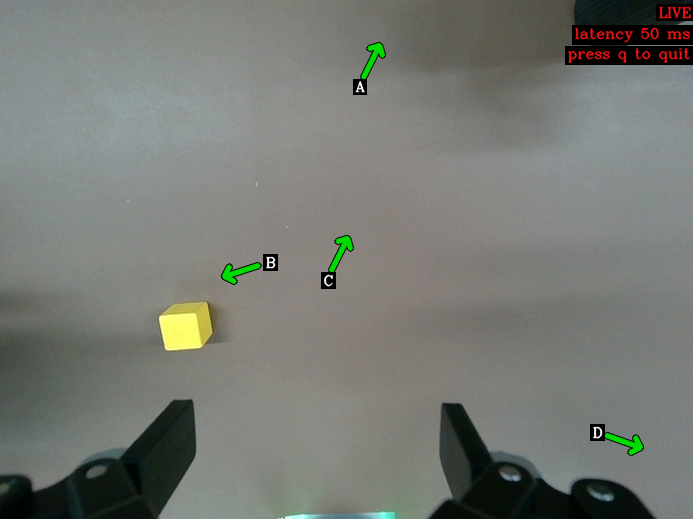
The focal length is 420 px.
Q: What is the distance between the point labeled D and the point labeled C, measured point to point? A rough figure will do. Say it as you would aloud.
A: five hundred sixty millimetres
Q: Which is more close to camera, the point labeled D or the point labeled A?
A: the point labeled A
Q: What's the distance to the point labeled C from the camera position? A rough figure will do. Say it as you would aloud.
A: five hundred sixty-seven millimetres
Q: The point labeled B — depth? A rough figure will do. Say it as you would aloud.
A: five hundred seventy-seven millimetres
